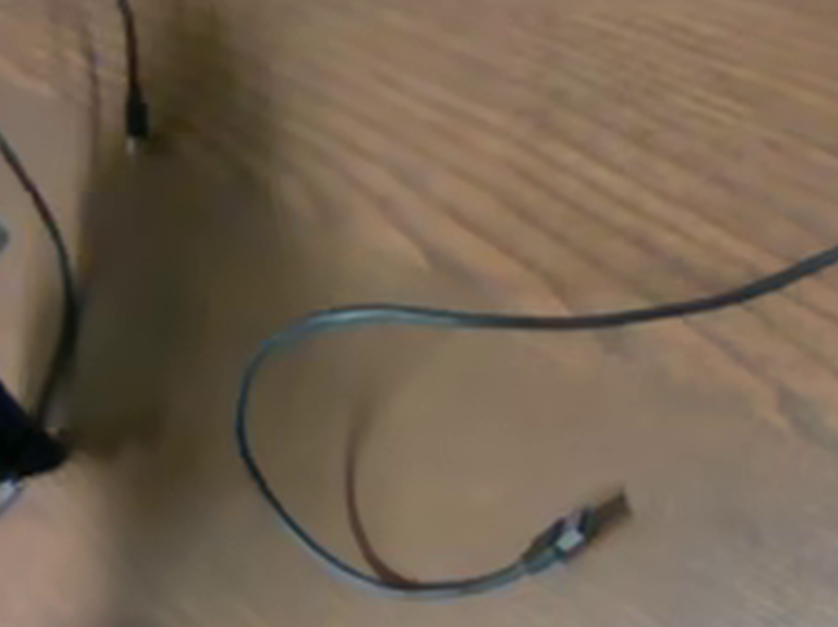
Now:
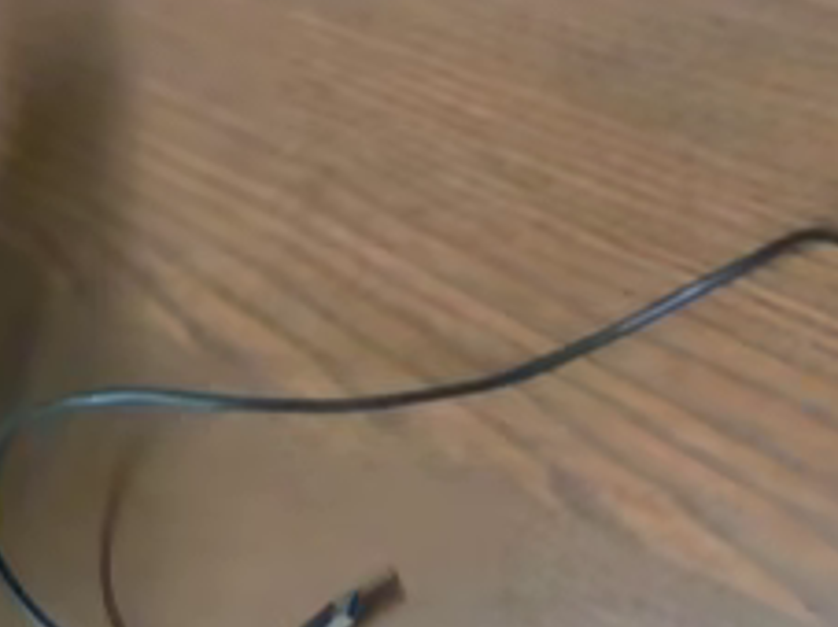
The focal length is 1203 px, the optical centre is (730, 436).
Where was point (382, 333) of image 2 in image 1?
[608, 253]
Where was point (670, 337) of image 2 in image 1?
out of view
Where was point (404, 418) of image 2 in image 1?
[630, 337]
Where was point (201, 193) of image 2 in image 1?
[436, 119]
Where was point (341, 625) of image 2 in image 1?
[571, 541]
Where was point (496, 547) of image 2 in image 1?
[722, 466]
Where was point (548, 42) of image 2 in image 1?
out of view
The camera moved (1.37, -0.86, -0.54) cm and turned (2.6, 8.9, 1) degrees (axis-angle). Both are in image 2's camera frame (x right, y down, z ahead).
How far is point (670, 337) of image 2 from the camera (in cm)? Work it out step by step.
Match in image 1: out of view, so can't triangulate
Depth ≈ 39.7 cm
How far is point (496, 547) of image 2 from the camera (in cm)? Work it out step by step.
Match in image 1: (722, 466)
Lens distortion: small
Without the rotation = (722, 466) rotated by (-2.6, -8.9, -1) degrees = (534, 523)
Shift in x = 534 - 496 = 38 px
Pixels from centre = 534 - 730 = -196 px
Depth = (focal length * move right - pixels from centre * move ahead) / shift = (1203 * 1.37 - (-196) * (-0.54)) / 38 = (1648.11 - 105.84) / 38 = 1542.27 / 38 = 40.6 cm
